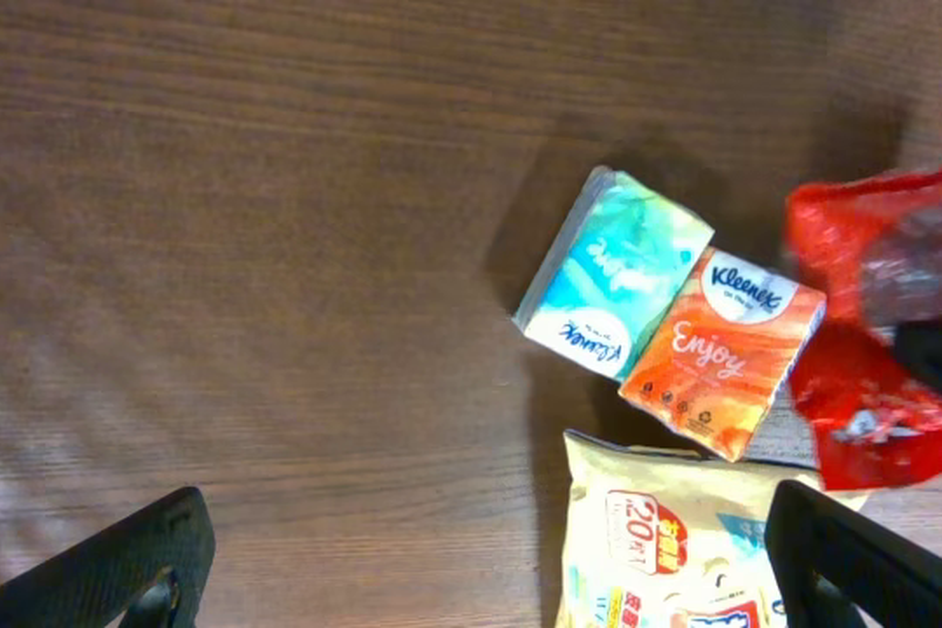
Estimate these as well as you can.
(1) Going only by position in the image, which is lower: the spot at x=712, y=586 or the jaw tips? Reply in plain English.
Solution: The spot at x=712, y=586 is lower in the image.
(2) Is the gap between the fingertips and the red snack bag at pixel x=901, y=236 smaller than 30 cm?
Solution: yep
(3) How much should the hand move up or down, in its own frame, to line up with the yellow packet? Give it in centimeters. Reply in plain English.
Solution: Seen from the wrist camera, the yellow packet sits off the gripper axis vertically, at 12.0 cm down.
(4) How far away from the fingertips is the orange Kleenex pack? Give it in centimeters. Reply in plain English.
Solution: The gap between the jaw tips and the orange Kleenex pack is about 16.0 cm.
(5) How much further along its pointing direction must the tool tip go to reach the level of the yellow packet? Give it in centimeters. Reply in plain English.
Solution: Ignoring sideways offset, the yellow packet is ahead of the fingertips along the approach axis by 9.7 cm.
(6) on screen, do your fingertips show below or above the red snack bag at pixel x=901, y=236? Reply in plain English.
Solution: In the frame, the fingertips are below the red snack bag at pixel x=901, y=236.
